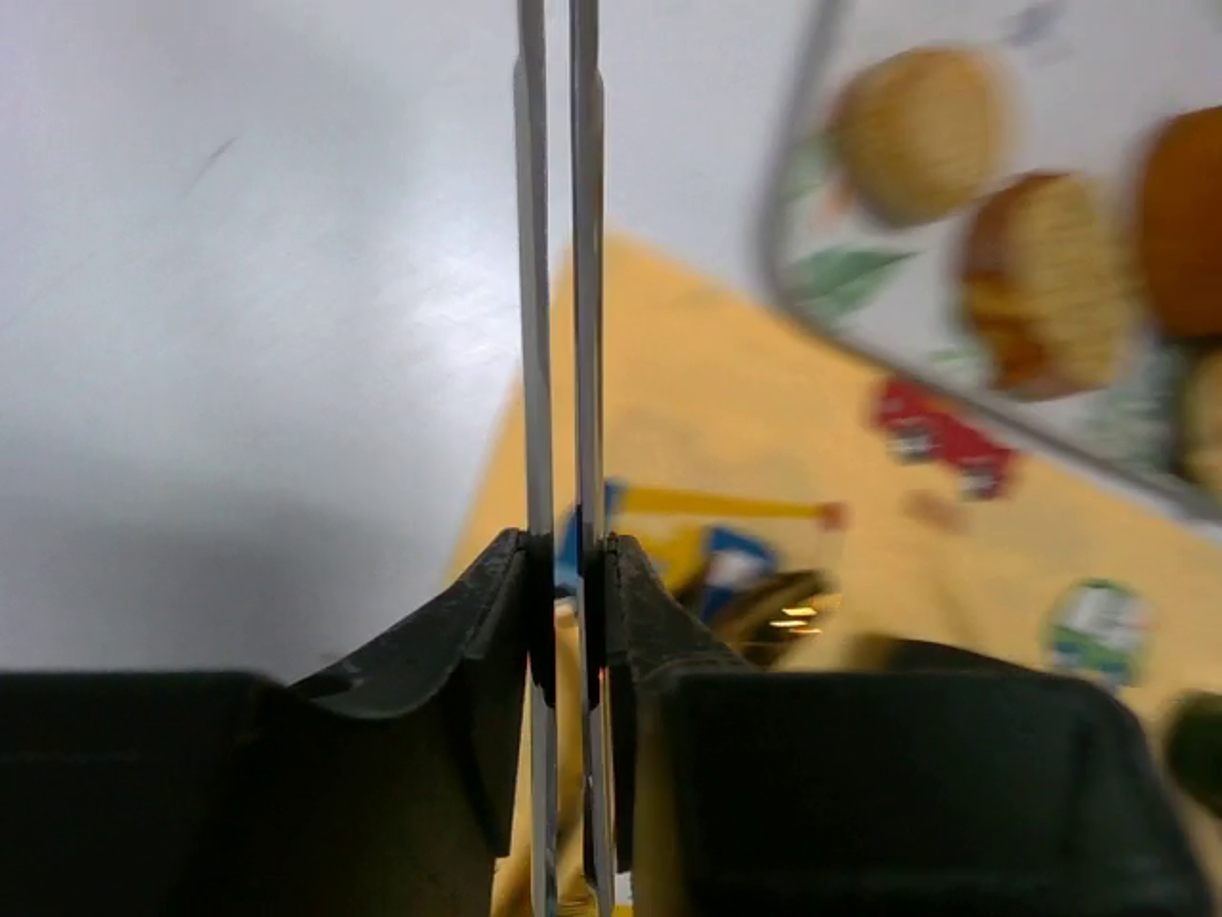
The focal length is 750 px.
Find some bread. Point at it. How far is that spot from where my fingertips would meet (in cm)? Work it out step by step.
Where the fingertips would meet: pixel (569, 550), depth ~ 14.9 cm
Bread: pixel (1045, 287), depth ~ 33.6 cm
Forward = object depth - fingertip depth = 33.6 - 14.9 = 18.7 cm
Right of the fingertips ~ 20.9 cm
Down from the fingertips ~ -9.7 cm
Distance = sqrt(forward**2 + right**2 + down**2) = sqrt(18.7**2 + 20.9**2 + (-9.7)**2) = 29.7 cm
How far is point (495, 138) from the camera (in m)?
0.263
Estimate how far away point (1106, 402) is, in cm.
39.5
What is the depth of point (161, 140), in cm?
22.5
